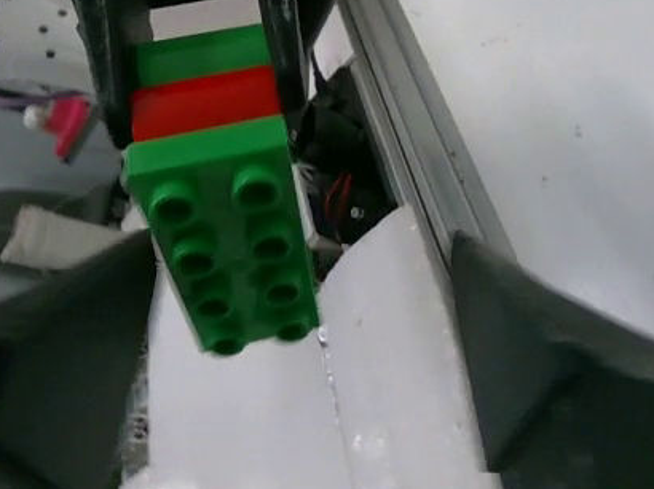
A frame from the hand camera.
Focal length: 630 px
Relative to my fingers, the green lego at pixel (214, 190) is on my left.
